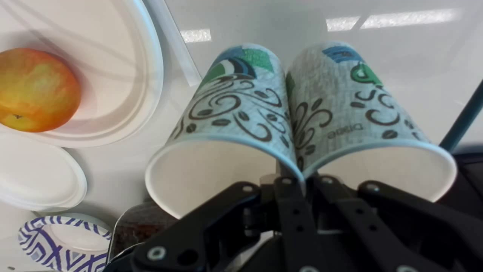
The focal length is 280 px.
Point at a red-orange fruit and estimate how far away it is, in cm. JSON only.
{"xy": [38, 91], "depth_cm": 24.0}
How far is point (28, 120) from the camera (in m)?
0.252
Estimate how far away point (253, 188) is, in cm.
12.1
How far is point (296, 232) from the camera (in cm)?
8.7
